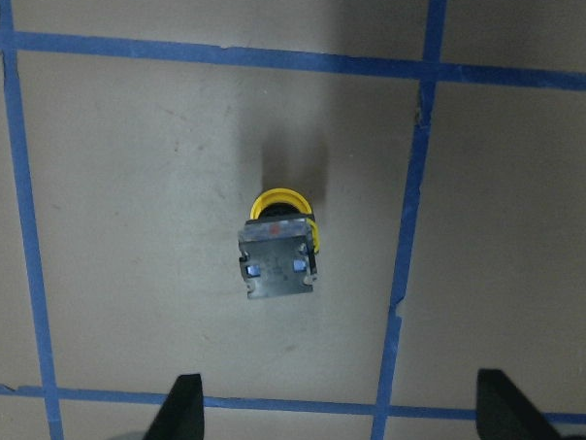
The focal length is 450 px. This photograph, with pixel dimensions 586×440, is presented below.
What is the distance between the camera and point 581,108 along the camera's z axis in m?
0.262

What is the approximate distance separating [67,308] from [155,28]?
7.49 inches

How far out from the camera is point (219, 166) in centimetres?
27.5

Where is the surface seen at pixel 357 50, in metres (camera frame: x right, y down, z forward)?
(0.036, -0.095, 0.253)

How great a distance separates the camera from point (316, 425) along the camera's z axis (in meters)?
0.338

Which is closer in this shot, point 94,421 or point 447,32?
point 447,32

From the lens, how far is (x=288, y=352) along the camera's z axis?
31.7cm

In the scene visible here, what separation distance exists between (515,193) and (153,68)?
230 mm

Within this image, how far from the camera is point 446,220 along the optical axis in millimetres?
285

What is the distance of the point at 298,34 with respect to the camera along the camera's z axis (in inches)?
9.89

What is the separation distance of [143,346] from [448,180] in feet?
0.765

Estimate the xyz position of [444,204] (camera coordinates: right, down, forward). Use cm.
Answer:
(9.6, -1.0, 28.2)

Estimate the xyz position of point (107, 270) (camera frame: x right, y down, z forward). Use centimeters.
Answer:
(-12.2, 3.3, 29.7)

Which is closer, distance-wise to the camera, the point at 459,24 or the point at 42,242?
the point at 459,24

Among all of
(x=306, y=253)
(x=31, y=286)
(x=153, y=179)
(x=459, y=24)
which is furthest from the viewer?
(x=31, y=286)

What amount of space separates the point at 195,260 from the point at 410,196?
144 mm

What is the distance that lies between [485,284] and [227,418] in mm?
209

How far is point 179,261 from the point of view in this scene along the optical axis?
0.295m

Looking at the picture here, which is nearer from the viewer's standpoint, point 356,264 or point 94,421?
point 356,264

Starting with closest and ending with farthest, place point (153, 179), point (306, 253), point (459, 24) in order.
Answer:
point (306, 253), point (459, 24), point (153, 179)

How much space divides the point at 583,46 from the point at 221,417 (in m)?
0.338

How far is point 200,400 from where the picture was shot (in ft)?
0.467

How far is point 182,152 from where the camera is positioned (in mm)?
272
